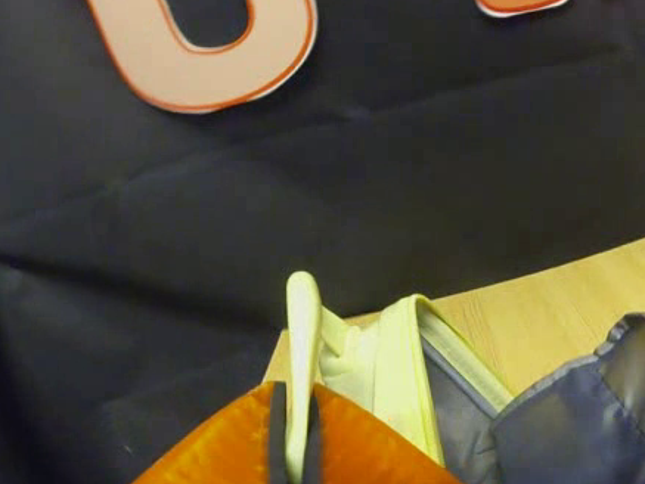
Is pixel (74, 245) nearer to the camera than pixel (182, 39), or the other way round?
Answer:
Pixel (182, 39)
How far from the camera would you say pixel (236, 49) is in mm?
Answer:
461 mm
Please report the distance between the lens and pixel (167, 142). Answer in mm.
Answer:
528 mm
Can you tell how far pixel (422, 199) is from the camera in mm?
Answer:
549 mm
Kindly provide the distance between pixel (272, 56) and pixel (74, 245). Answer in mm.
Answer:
408 mm
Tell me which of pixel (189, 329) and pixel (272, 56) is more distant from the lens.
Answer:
Pixel (189, 329)
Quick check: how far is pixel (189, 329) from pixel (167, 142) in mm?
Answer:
318 mm
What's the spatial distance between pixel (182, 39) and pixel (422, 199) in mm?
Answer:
349 mm
